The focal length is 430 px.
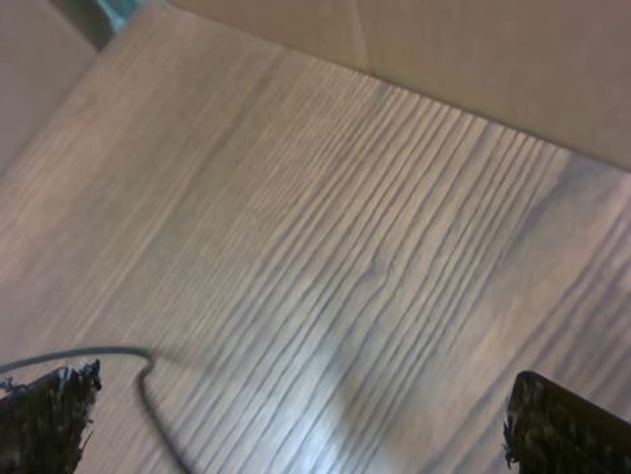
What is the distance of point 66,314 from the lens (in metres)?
0.295

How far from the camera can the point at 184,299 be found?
0.276 metres

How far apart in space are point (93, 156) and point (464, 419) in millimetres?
322

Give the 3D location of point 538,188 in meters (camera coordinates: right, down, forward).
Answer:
(0.125, -0.027, 0.242)

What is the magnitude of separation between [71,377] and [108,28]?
1.246ft

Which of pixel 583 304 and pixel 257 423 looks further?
pixel 257 423

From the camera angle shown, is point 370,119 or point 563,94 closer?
point 563,94

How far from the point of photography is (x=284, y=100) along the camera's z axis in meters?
0.306

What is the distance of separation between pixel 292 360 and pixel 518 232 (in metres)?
0.145

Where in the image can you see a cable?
(141, 377)

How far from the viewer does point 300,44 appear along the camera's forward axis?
0.311 m

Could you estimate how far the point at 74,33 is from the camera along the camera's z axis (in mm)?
348

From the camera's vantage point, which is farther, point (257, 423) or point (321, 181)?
point (321, 181)

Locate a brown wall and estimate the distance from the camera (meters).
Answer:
(544, 66), 0.207 meters

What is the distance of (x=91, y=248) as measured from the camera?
308 mm

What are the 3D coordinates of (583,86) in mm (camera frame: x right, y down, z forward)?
(127, -71, 204)

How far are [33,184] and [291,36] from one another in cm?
24.2

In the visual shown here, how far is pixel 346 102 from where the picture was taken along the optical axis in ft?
0.961

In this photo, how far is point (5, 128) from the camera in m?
0.336
